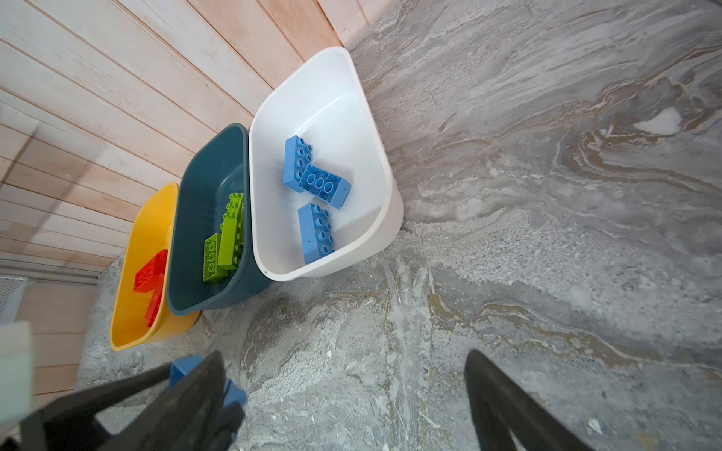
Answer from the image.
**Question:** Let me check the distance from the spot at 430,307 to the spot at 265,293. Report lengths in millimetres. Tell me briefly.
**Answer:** distance from the spot at 430,307 to the spot at 265,293 is roughly 223 millimetres

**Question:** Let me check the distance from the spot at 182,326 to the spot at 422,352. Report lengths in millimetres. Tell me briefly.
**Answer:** distance from the spot at 182,326 to the spot at 422,352 is roughly 361 millimetres

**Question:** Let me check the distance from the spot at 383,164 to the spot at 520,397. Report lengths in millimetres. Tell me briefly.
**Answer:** distance from the spot at 383,164 to the spot at 520,397 is roughly 171 millimetres

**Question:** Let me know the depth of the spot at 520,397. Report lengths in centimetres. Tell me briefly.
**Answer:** The distance between the lens and the spot at 520,397 is 6.9 centimetres.

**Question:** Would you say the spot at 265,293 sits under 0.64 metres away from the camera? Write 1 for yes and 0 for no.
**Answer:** 1

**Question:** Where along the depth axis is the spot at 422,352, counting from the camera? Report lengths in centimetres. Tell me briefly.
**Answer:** The distance from the camera to the spot at 422,352 is 21.9 centimetres.

